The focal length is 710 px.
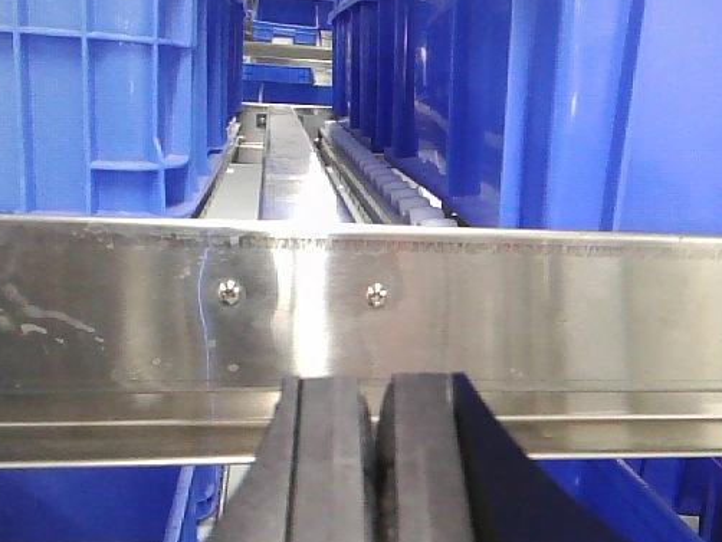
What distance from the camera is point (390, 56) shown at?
0.644m

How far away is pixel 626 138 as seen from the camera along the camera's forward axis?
11.21 inches

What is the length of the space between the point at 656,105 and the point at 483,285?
0.103 metres

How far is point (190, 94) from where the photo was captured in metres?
0.339

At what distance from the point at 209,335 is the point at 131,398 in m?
0.039

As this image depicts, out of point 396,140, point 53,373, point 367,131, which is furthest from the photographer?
point 367,131

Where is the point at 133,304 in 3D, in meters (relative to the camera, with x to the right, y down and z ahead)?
(-0.085, 0.012, 0.267)

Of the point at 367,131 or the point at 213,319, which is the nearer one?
the point at 213,319

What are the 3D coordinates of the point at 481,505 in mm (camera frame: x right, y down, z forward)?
(13, 26, 81)

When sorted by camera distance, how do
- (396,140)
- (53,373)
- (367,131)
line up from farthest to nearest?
(367,131)
(396,140)
(53,373)

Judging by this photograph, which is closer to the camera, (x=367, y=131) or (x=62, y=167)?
(x=62, y=167)

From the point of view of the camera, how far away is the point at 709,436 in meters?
0.313

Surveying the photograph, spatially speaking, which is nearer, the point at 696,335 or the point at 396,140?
the point at 696,335

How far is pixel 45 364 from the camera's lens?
269 millimetres

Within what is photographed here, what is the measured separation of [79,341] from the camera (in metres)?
0.268

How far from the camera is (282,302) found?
0.902ft

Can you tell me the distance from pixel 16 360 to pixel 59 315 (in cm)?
2.3

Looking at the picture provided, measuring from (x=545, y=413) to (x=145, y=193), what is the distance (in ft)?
0.649

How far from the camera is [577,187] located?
0.297m

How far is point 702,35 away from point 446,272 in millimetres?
141

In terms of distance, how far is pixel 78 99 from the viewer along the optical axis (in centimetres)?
29.5

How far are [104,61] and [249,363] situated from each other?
14.0 cm

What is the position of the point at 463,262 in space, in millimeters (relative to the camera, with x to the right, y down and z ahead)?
(41, -4, 280)
